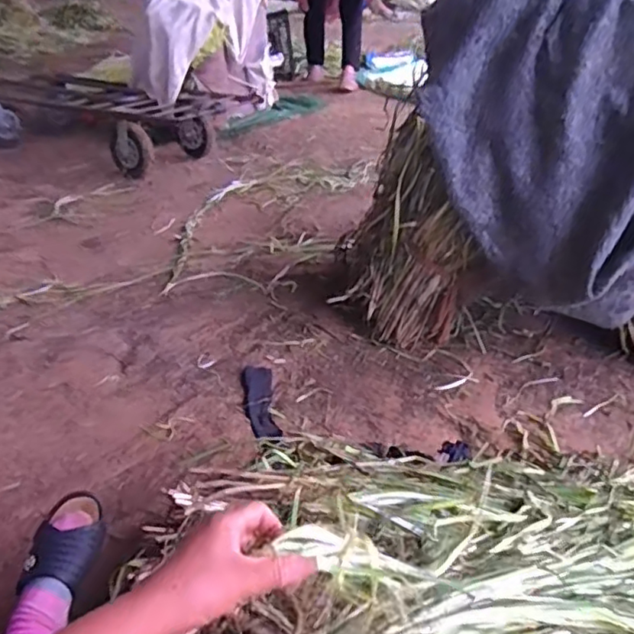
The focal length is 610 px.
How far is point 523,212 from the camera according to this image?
3.501 feet

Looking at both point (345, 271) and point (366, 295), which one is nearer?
point (366, 295)

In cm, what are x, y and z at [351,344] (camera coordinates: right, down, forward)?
(7.4, 5.9, 129.1)

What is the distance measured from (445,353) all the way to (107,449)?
0.69m

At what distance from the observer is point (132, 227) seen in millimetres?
1760

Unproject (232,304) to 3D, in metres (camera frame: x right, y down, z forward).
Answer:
(-0.196, -0.029, 1.414)

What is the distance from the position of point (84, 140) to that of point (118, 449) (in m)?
1.54

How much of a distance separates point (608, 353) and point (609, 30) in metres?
0.62

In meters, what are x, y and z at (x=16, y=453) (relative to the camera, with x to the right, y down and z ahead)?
(-0.535, 0.243, 1.083)

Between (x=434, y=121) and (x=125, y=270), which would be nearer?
(x=434, y=121)

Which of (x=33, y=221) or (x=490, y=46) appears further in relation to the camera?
(x=33, y=221)

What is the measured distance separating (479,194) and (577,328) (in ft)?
1.42

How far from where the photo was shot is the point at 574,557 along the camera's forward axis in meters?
0.78

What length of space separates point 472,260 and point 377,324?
0.23 metres

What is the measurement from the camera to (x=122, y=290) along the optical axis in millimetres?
1490

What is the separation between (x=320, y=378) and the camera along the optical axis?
121.4 cm

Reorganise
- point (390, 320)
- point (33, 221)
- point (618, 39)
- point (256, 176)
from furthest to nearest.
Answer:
point (256, 176), point (33, 221), point (390, 320), point (618, 39)

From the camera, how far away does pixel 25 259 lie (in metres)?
1.61

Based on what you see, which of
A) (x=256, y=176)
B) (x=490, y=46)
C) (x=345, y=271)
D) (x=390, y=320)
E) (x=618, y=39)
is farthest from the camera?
(x=256, y=176)

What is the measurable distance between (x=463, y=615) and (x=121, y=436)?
682 millimetres

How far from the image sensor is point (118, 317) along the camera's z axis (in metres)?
1.40

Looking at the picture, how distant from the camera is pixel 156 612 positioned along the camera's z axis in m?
0.38

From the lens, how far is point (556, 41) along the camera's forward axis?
1.01m
